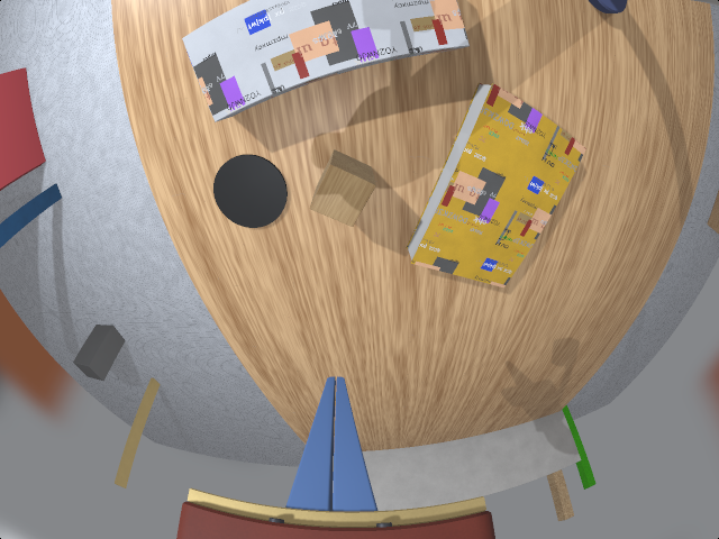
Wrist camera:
The real-world distance between the book near (494, 189) and the surface at (176, 149) is approximately 37.8 centimetres.
Given the coaster near (249, 191) and the box near (311, 44), the farther one from the lens is the coaster.
In terms of distance to the camera, between the surface at (180, 197) and the surface at (93, 146) the larger belongs to the surface at (93, 146).
The camera's distance to the book near (494, 189) comes out to 27.9 centimetres.
